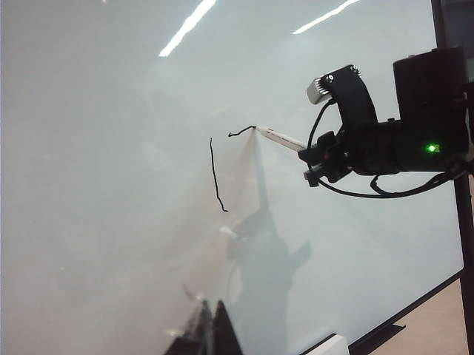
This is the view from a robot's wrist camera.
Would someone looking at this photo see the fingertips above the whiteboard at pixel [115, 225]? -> No.
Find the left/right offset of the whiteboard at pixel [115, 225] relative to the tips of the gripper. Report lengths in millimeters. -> 168 millimeters to the left.
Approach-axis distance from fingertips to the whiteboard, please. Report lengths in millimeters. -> Approx. 306 millimeters.
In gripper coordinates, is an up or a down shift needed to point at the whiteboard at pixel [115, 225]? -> Down.
